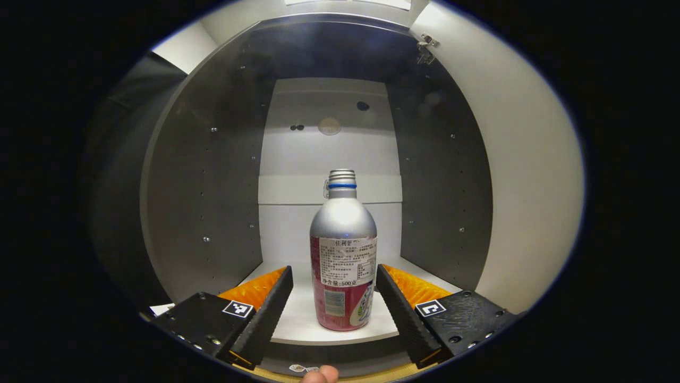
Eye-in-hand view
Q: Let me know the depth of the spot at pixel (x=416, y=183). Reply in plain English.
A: The camera sees the spot at pixel (x=416, y=183) at a depth of 327 millimetres.
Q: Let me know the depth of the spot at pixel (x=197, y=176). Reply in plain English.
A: The camera sees the spot at pixel (x=197, y=176) at a depth of 154 millimetres.
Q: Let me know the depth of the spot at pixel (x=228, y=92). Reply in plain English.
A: The camera sees the spot at pixel (x=228, y=92) at a depth of 183 millimetres.
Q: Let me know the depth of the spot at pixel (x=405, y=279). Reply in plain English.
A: The camera sees the spot at pixel (x=405, y=279) at a depth of 113 millimetres.
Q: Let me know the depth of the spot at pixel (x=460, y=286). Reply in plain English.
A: The camera sees the spot at pixel (x=460, y=286) at a depth of 161 millimetres.
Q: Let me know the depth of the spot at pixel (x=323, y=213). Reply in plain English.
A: The camera sees the spot at pixel (x=323, y=213) at a depth of 147 millimetres.
